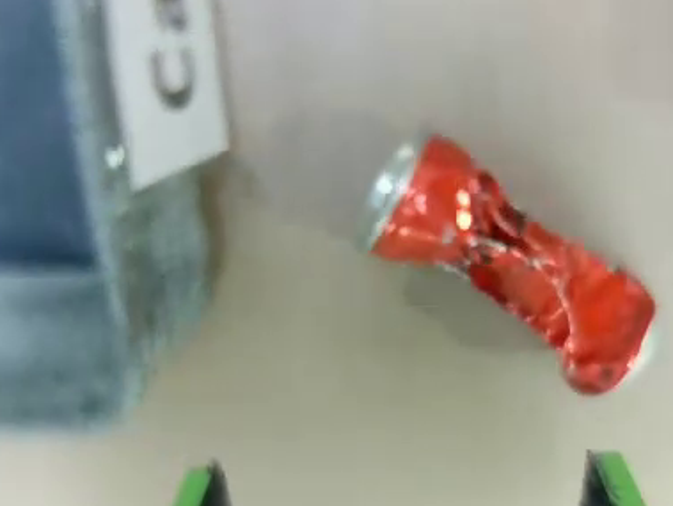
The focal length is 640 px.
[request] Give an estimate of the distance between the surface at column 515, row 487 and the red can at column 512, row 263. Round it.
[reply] 15 centimeters
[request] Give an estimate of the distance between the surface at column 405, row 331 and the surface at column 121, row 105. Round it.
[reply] 16 centimeters
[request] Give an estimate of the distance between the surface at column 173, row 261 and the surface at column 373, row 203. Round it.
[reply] 9 centimeters
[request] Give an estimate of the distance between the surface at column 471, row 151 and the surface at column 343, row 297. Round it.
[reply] 8 centimeters
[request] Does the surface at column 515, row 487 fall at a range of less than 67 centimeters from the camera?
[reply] Yes
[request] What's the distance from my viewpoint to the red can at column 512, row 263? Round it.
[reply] 22 centimeters
